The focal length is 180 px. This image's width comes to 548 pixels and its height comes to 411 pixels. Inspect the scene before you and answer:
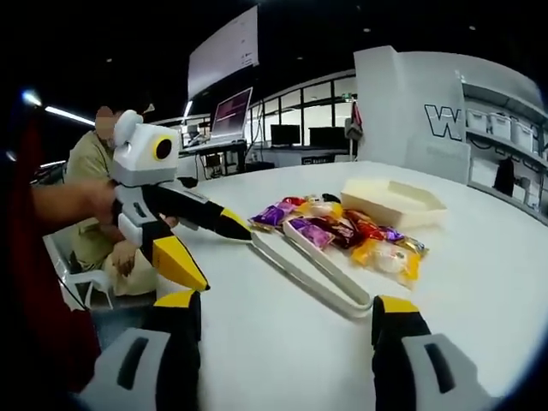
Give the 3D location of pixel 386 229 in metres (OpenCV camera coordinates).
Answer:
(0.132, 0.020, 0.206)

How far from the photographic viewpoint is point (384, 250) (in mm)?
157

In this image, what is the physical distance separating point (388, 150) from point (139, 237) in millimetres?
2760

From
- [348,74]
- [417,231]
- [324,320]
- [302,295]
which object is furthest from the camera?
[348,74]

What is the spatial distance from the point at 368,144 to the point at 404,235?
8.659 feet

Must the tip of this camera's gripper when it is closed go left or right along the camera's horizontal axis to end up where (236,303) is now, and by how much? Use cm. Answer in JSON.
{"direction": "left", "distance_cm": 4.9}

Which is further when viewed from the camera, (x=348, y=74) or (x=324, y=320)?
(x=348, y=74)

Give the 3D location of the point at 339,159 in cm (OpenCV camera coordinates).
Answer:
(82.5, -81.6, 252.6)

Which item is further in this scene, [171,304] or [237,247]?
[237,247]

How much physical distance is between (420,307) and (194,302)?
16.9 cm

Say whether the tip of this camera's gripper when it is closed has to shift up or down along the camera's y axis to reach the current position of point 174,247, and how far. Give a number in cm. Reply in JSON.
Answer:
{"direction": "up", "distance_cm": 3.2}

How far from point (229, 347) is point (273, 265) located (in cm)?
9.5

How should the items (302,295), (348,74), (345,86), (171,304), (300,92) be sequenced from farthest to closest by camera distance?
1. (300,92)
2. (345,86)
3. (348,74)
4. (302,295)
5. (171,304)

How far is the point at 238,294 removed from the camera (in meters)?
0.138

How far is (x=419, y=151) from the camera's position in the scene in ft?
6.117

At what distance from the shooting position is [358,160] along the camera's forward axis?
8.360 feet

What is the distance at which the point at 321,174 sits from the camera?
61.8 cm

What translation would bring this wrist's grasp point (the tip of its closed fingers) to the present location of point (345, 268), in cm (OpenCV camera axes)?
(4.9, -0.3, 3.7)

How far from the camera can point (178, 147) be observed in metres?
0.174

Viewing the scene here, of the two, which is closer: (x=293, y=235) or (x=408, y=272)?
(x=408, y=272)

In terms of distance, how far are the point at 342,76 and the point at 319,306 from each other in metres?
4.023

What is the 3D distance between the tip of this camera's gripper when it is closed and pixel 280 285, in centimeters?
2.6

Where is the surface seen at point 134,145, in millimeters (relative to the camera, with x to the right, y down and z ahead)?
(-145, -67, 122)

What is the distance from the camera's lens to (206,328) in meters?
0.102

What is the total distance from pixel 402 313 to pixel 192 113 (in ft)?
19.203

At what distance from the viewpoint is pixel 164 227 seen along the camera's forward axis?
0.121 meters

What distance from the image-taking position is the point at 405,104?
1.747 meters
